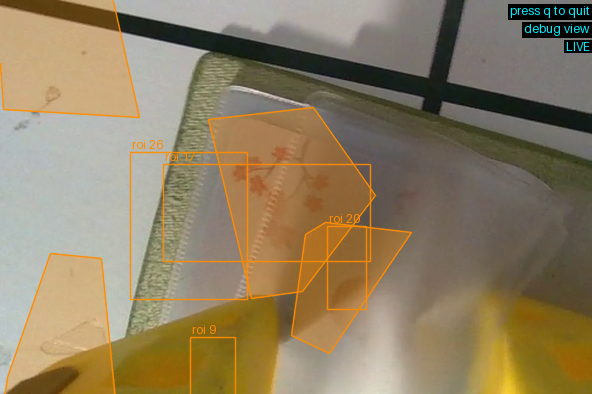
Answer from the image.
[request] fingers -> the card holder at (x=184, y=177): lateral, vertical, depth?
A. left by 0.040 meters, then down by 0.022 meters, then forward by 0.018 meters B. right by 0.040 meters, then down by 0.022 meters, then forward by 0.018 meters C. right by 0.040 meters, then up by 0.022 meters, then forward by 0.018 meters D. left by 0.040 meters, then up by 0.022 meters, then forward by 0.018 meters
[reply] D
